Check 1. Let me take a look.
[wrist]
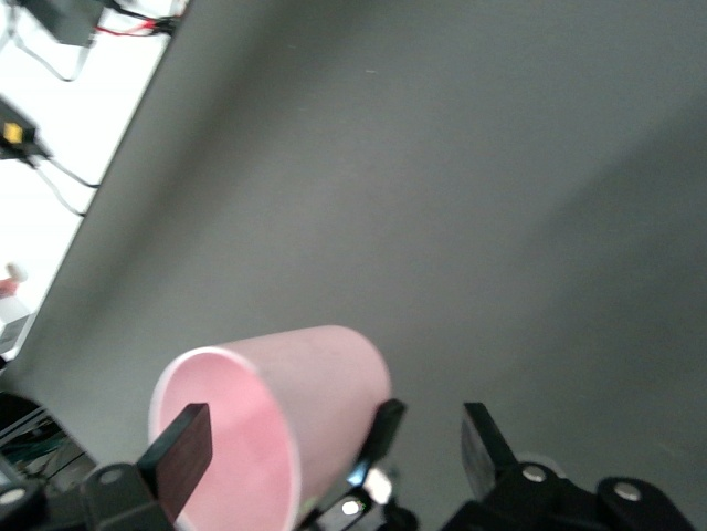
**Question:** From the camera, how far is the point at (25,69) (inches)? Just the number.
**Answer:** 26.8

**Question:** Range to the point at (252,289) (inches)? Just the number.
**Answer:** 26.5

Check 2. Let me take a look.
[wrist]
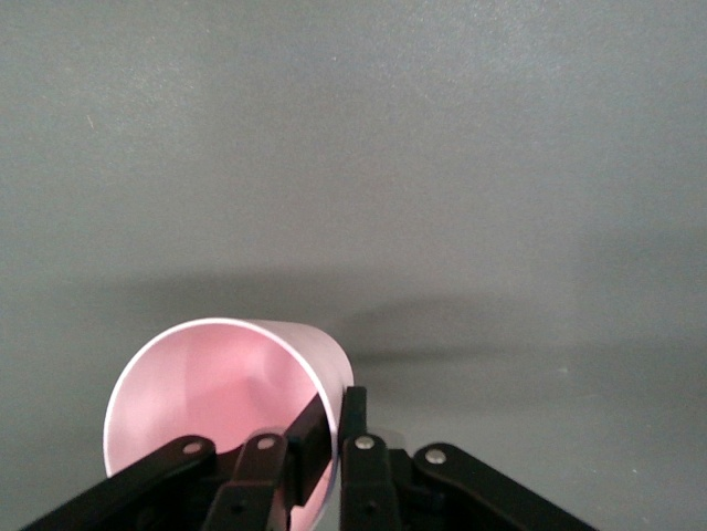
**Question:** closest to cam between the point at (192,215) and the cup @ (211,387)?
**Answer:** cup @ (211,387)

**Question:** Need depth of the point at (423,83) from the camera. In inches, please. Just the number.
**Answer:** 8.8

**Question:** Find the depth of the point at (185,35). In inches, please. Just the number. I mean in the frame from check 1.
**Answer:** 22.3

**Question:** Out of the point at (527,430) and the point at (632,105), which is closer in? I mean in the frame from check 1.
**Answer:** point at (632,105)

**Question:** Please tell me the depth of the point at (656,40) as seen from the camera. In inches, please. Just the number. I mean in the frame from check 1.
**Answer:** 15.8

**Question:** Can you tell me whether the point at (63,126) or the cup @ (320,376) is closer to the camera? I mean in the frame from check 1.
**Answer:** cup @ (320,376)

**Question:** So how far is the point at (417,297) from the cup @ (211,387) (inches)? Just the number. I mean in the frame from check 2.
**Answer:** 4.7

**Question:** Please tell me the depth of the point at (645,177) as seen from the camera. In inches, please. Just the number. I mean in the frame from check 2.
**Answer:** 9.0

